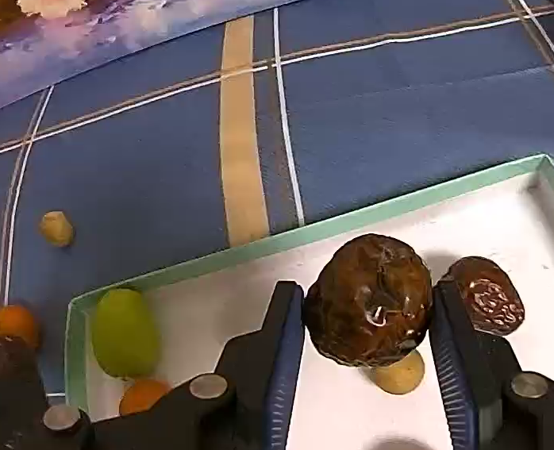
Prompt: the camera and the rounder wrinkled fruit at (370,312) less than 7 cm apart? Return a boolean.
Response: False

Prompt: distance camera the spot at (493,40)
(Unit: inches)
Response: 12.1 in

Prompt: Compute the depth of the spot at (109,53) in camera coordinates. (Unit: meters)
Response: 0.413 m

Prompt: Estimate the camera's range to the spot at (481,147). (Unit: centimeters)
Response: 26.8 cm

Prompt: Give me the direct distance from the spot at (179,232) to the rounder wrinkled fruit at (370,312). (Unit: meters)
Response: 0.219 m

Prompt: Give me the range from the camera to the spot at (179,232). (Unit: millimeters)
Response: 304 mm

